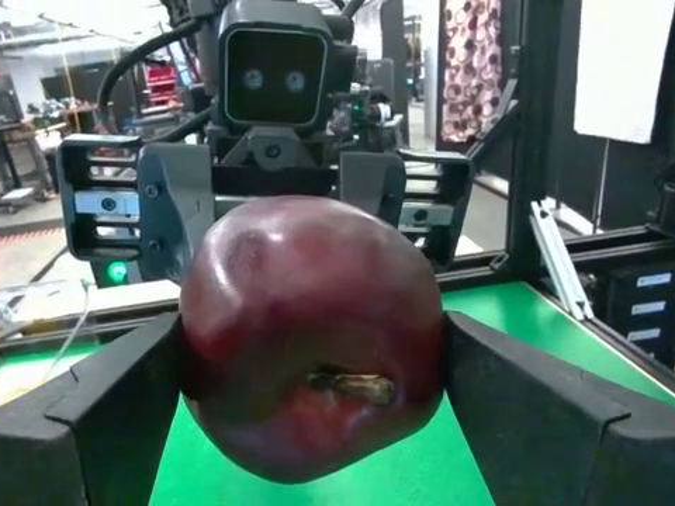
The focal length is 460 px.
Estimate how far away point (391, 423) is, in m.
0.092
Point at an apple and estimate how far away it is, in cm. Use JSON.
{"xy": [314, 311], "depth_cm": 8.5}
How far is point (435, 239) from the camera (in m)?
0.220
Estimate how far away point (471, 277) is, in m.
0.605
